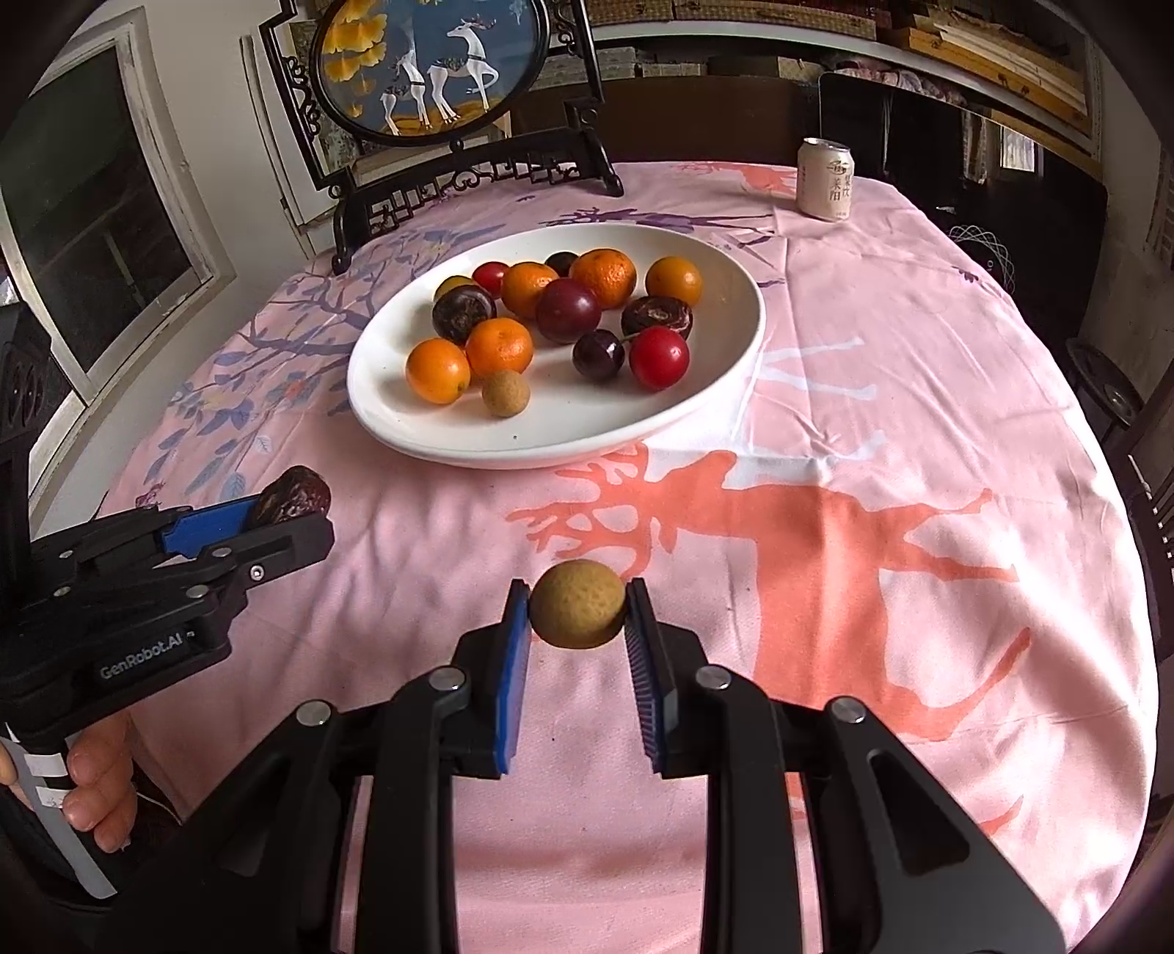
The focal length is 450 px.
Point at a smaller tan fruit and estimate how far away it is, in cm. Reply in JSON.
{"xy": [577, 601], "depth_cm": 10.8}
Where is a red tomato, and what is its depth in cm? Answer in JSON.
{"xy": [658, 356], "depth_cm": 21.4}
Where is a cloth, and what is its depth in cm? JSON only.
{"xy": [890, 518], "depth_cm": 15.9}
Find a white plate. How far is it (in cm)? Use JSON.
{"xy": [572, 419], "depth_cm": 22.8}
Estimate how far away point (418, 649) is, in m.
0.169
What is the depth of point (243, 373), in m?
0.370
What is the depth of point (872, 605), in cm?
14.6
